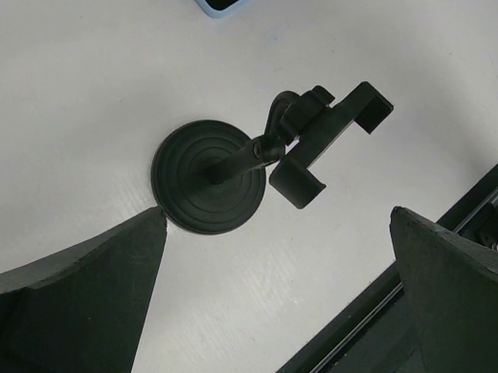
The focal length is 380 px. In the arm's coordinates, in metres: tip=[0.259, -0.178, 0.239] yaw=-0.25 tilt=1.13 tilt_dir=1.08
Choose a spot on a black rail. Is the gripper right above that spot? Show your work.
Black rail: pixel (364, 304)
Going straight down, the gripper lands at: (171, 232)
Offset right in the picture ≈ 0.223 m
Offset up in the picture ≈ -0.080 m
Picture right, in the arm's axes = (cos(yaw), sin(yaw)) = (cos(-0.25), sin(-0.25)) = (0.969, -0.247)
Picture up, in the arm's axes = (-sin(yaw), cos(yaw)) = (0.247, 0.969)
Move = offset right * picture right + offset up * picture up = 0.223 * (0.969, -0.247) + (-0.080) * (0.247, 0.969) = (0.196, -0.133) m
Goal = tip + move = (0.259, -0.178) + (0.196, -0.133) = (0.455, -0.311) m
Distance to move = sqrt(0.196^2 + (-0.133)^2) = 0.237 m
Lined up (within 0.02 m)? 0.237 >= 0.02, so no
